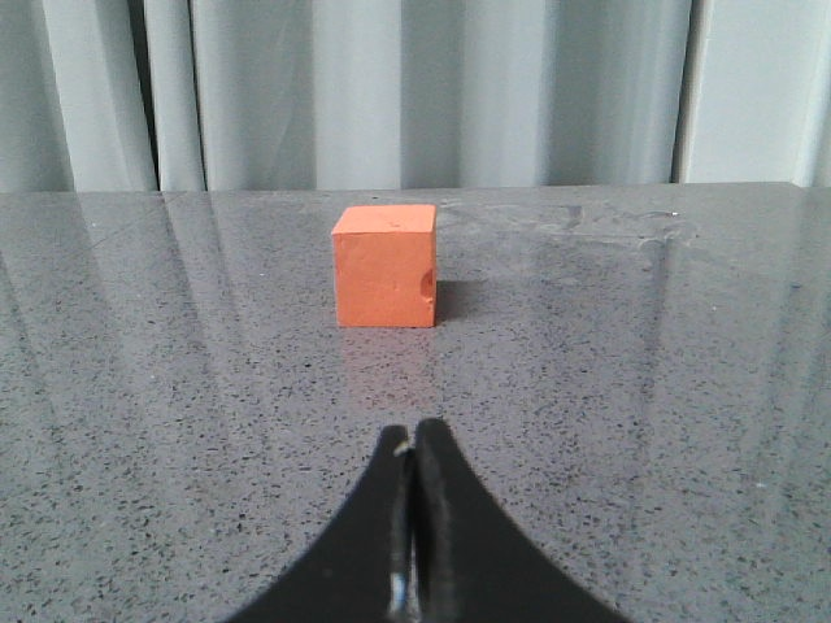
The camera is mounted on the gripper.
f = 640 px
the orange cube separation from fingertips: 265 millimeters
